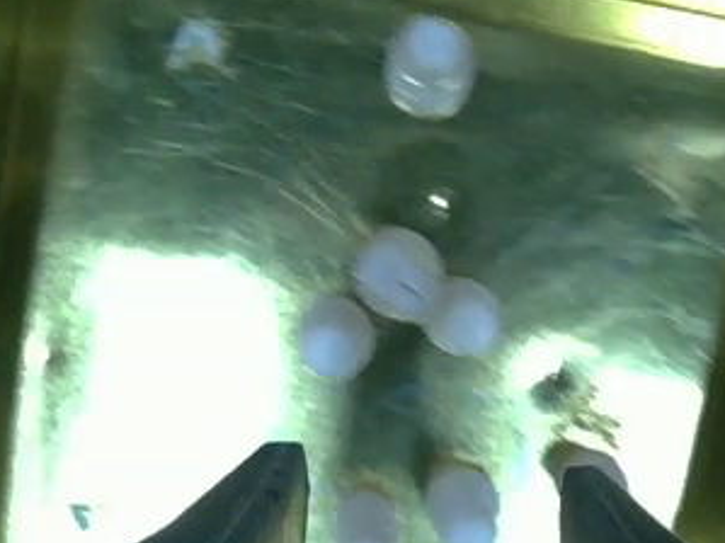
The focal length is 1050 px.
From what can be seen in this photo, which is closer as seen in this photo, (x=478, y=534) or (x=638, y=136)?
(x=478, y=534)

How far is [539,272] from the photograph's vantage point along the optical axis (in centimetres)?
22.5

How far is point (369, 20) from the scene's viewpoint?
0.727 feet

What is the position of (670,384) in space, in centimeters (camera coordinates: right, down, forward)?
(6.8, 2.5, 22.6)

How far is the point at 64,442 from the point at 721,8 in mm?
164

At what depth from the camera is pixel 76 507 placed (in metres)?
0.232

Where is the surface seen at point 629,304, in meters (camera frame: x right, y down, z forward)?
(0.058, 0.007, 0.225)

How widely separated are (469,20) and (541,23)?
0.60 inches

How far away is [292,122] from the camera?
224mm

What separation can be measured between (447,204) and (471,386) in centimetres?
4.0

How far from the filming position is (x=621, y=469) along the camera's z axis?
228mm

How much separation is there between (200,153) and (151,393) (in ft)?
0.173

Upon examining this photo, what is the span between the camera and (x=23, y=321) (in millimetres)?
228

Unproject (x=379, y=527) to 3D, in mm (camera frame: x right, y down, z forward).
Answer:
(4, 53, 215)

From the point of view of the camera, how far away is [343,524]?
8.67 inches

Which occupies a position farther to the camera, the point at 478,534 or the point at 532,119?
the point at 532,119

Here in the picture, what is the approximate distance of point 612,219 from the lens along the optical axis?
0.735 feet

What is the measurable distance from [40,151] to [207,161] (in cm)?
3.4

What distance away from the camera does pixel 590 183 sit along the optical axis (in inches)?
8.79

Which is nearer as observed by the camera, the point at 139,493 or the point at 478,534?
the point at 478,534

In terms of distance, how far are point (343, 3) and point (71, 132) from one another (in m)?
0.063
